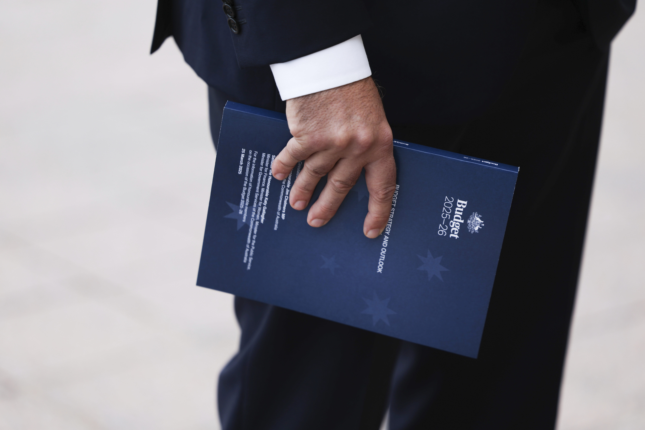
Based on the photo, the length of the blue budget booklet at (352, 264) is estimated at 25.4 centimeters.
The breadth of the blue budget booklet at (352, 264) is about 16.4 centimeters.
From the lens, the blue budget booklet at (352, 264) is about 77.7 centimeters away.
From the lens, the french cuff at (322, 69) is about 69.3 centimeters away.
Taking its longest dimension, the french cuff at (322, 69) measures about 7.4 centimeters.
